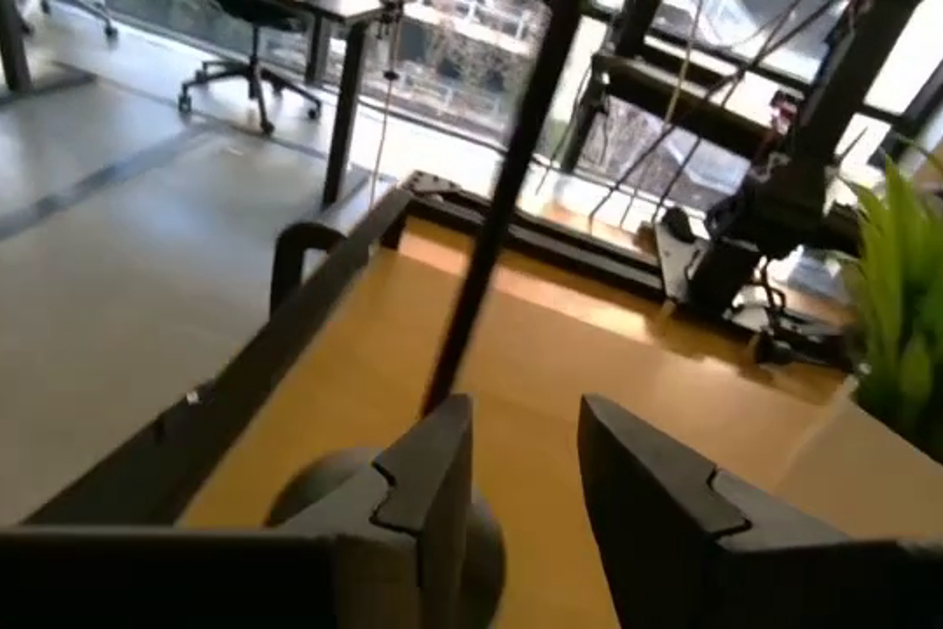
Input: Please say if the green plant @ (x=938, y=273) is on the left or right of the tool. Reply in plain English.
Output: For the green plant @ (x=938, y=273), it's right.
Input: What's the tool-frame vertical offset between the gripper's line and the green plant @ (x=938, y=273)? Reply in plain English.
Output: Target offset 1.5cm up.
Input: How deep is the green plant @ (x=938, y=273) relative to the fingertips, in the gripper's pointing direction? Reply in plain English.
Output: It's 5.3cm.
